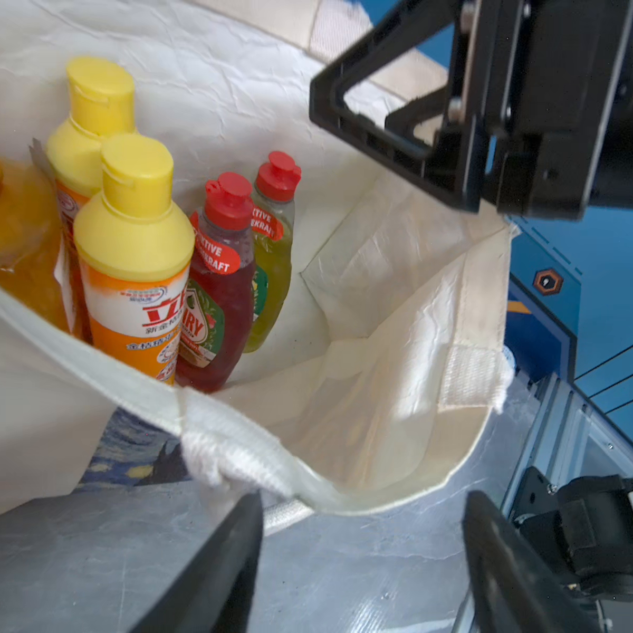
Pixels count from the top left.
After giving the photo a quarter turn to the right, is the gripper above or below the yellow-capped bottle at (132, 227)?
below
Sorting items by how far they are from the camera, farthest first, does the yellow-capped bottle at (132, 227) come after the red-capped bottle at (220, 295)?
yes
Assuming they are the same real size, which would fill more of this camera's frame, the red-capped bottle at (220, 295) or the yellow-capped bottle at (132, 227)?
the yellow-capped bottle
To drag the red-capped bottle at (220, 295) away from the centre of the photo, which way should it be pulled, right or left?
left
